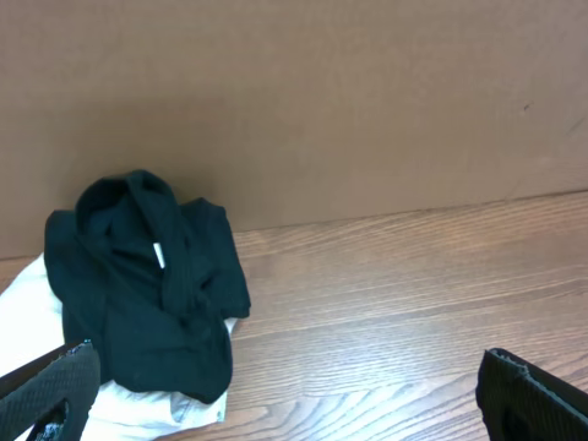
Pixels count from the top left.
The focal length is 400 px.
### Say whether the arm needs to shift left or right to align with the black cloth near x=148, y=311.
left

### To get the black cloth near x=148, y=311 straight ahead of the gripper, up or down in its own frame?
down

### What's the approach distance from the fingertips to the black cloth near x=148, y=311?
24.3 centimeters

